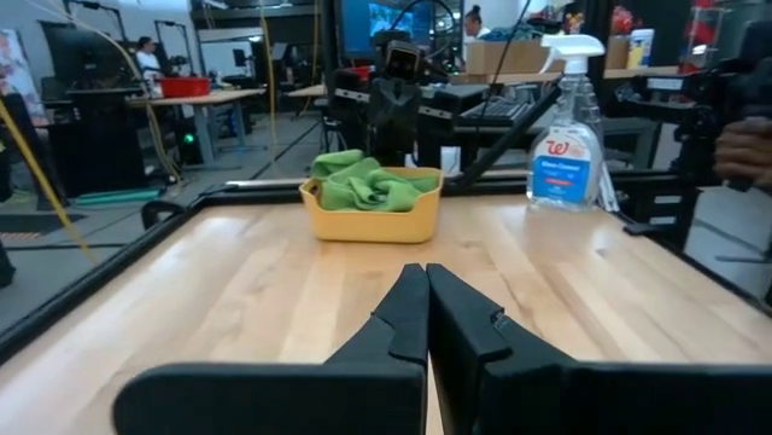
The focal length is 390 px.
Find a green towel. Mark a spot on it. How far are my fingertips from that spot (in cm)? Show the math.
Where the fingertips would meet: at (425, 290), depth ≈ 11.0 cm
Green towel: at (363, 187), depth ≈ 57.3 cm
Ahead = object depth - fingertip depth = 57.3 - 11.0 = 46.3 cm
Right of the fingertips ≈ -4.7 cm
Down from the fingertips ≈ -6.8 cm
Total distance = sqrt(ahead^2 + right^2 + down^2) = sqrt(46.3^2 + (-4.7)^2 + (-6.8)^2) = 47.0 cm
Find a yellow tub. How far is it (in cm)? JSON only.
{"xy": [379, 227], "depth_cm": 56.2}
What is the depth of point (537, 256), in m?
0.518
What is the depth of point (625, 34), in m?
2.493
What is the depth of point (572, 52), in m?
0.604
